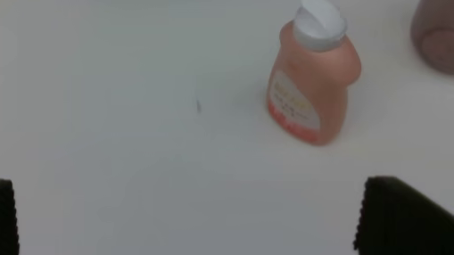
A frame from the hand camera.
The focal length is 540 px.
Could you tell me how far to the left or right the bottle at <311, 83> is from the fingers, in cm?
Right by 7.8 cm.
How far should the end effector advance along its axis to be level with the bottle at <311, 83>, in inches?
7.3 in.
